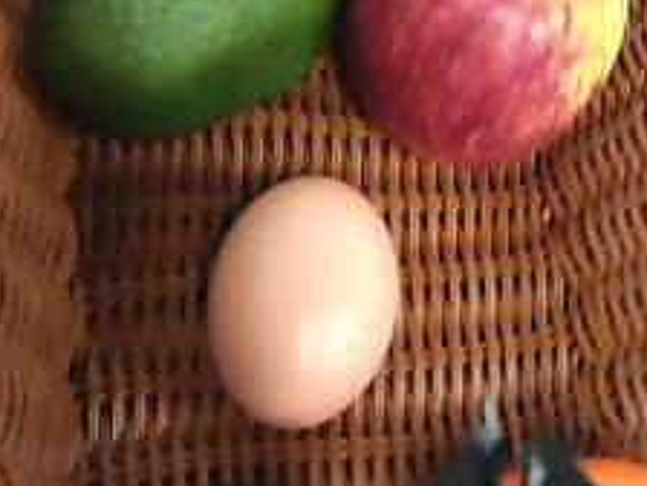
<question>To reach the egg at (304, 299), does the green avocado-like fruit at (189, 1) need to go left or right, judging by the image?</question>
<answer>Right</answer>
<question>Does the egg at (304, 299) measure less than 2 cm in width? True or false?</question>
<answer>False</answer>
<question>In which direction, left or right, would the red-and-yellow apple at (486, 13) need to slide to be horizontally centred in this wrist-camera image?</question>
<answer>Left</answer>
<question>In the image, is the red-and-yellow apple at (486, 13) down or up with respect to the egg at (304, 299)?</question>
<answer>Up</answer>
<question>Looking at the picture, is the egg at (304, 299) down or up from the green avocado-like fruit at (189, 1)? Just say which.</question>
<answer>Down</answer>
